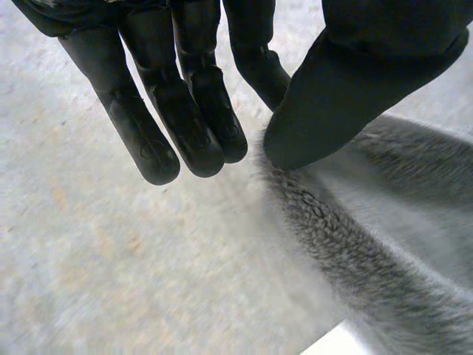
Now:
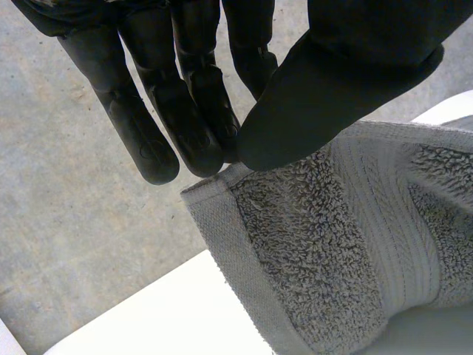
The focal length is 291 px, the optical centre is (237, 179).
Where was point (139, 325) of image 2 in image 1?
out of view
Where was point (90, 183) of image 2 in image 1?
[139, 329]
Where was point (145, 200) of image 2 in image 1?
[189, 343]
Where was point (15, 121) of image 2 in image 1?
[81, 273]
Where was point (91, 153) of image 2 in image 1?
[142, 299]
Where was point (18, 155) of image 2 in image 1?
[79, 305]
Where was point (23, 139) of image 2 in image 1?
[85, 289]
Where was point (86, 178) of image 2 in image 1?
[136, 324]
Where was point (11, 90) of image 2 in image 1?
[80, 246]
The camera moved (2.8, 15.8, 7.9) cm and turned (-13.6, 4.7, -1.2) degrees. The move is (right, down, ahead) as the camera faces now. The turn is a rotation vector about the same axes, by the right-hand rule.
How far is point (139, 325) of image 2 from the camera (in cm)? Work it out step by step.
In image 1: out of view, so can't triangulate
Depth by eye ≈ 48.5 cm
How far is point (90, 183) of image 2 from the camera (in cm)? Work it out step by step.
In image 1: (139, 329)
Lens distortion: small
Corrected for the turn = (139, 329) rotated by (13.6, -4.7, 1.2) degrees = (119, 251)
Shift in y = 251 - 183 = 68 px
Pixels from centre = 251 - 179 = 72 px
Depth = (focal length × move down - pixels from centre × move ahead) / shift = (291 × 15.8 - 72 × 7.9) / 68 = (4597.8 - 568.8) / 68 = 4029 / 68 = 59.2 cm
